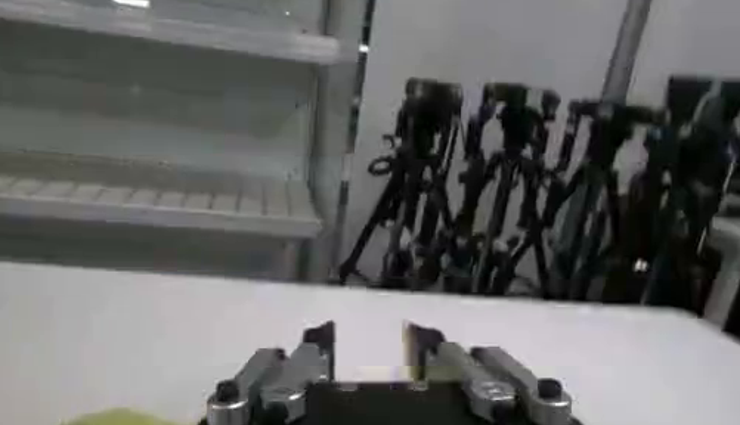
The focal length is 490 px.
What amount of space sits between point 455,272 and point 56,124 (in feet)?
3.59

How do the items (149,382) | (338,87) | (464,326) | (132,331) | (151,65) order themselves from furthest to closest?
(151,65) > (338,87) > (464,326) > (132,331) > (149,382)

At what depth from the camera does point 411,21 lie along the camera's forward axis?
1510mm

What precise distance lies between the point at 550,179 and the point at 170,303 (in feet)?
4.19

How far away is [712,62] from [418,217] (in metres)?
1.44

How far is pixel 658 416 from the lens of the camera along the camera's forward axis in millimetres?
438

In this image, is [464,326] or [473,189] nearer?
[464,326]

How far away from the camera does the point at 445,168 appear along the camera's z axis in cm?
109.6

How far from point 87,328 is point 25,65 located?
1045 mm

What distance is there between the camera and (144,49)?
1198 millimetres

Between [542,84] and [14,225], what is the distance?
1654mm

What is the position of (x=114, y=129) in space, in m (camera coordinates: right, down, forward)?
(-0.664, -0.217, 1.230)

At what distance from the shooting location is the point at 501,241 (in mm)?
1394

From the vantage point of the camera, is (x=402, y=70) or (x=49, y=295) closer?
(x=49, y=295)

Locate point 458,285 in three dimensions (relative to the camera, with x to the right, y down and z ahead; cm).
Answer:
(23.2, 19.3, 130.0)

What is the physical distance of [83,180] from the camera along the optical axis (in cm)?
107.3

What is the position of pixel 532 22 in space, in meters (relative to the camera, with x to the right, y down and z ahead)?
(0.528, -0.620, 1.624)

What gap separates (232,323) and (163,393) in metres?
0.12

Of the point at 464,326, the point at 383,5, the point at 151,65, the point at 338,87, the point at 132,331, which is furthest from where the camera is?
the point at 383,5

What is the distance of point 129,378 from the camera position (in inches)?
14.40

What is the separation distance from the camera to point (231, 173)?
1.30 meters

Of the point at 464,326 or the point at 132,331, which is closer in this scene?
the point at 132,331

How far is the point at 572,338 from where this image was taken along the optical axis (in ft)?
1.84
